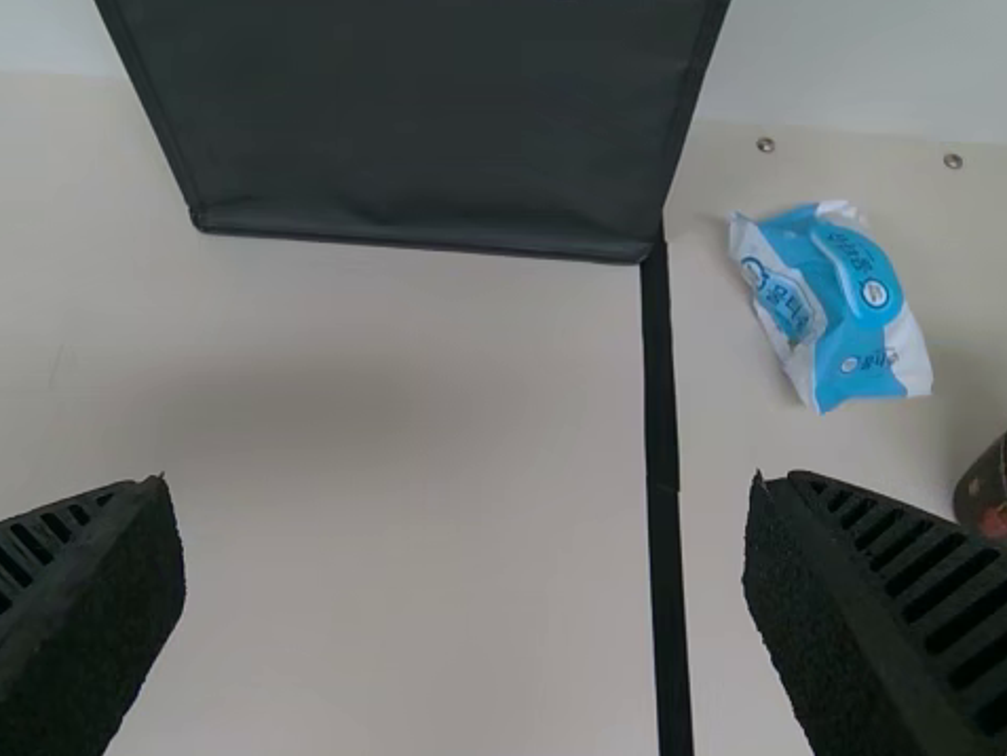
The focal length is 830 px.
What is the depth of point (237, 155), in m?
0.473
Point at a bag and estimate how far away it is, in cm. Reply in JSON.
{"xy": [486, 96], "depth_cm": 42.8}
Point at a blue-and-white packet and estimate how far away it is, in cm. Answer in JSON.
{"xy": [832, 309], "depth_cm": 46.5}
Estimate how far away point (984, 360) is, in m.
0.527
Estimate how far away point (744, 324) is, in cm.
52.5
